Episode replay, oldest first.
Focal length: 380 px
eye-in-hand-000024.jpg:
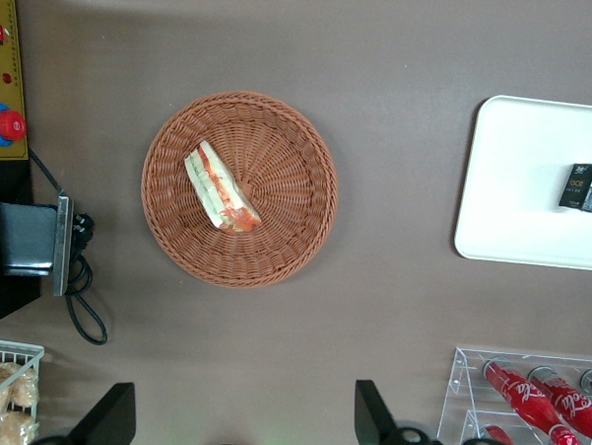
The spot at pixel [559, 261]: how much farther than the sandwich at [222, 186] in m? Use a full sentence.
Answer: The extra depth of the spot at pixel [559, 261] over the sandwich at [222, 186] is 0.134 m.
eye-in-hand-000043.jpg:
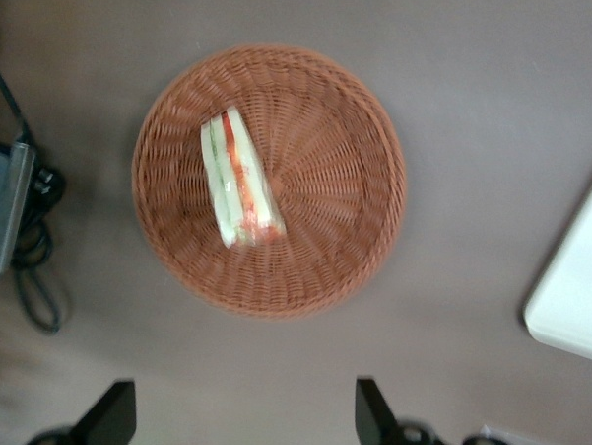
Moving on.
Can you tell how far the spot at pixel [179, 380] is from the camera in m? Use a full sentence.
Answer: Looking through the camera, the spot at pixel [179, 380] is about 0.539 m away.
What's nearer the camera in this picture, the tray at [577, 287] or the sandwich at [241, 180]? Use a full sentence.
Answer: From the camera's viewpoint, the closer of the tray at [577, 287] and the sandwich at [241, 180] is the sandwich.
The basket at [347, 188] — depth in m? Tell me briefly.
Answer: The camera depth at the basket at [347, 188] is 0.443 m.
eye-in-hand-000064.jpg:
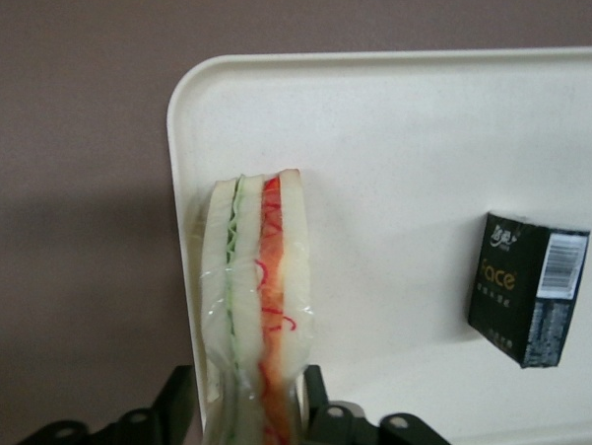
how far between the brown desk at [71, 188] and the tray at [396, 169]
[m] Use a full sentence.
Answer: The direct distance between the brown desk at [71, 188] and the tray at [396, 169] works out to 0.183 m.
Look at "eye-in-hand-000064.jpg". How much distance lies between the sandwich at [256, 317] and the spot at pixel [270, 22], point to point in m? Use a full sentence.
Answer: The actual distance between the sandwich at [256, 317] and the spot at pixel [270, 22] is close to 0.157 m.
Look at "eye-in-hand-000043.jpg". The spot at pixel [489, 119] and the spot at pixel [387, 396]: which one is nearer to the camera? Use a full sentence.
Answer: Weighing the spot at pixel [489, 119] against the spot at pixel [387, 396] for camera distance, the nearer is the spot at pixel [489, 119].
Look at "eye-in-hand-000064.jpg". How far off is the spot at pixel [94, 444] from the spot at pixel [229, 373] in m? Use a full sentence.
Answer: The spot at pixel [94, 444] lies at a distance from the spot at pixel [229, 373] of about 0.047 m.
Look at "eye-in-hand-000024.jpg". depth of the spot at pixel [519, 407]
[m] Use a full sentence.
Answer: The spot at pixel [519, 407] appears at a camera distance of 0.578 m.
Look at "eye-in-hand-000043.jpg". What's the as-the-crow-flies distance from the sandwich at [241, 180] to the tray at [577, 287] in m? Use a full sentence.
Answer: The distance of the sandwich at [241, 180] from the tray at [577, 287] is about 0.439 m.
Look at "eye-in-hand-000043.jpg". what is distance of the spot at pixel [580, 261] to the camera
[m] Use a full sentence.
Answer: The z-distance from the camera to the spot at pixel [580, 261] is 0.463 m.
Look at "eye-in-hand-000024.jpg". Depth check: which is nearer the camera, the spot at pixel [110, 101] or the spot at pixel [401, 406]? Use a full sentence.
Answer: Of the spot at pixel [110, 101] and the spot at pixel [401, 406], the shallower in depth is the spot at pixel [110, 101].
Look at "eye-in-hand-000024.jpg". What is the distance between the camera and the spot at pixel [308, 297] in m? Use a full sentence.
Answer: The camera depth at the spot at pixel [308, 297] is 0.660 m.
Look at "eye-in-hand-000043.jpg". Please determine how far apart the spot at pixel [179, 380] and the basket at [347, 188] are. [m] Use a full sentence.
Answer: In the real scene, the spot at pixel [179, 380] and the basket at [347, 188] are separated by 0.360 m, point to point.
